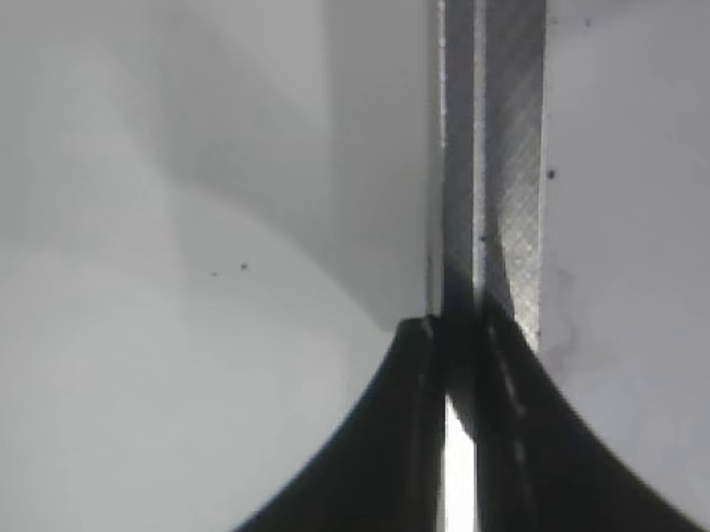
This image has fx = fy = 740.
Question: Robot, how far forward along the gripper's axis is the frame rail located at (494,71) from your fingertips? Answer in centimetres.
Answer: 1.4 centimetres.

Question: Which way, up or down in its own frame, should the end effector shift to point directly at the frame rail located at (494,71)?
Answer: Up.

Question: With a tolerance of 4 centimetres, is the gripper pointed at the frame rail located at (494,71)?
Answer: No.

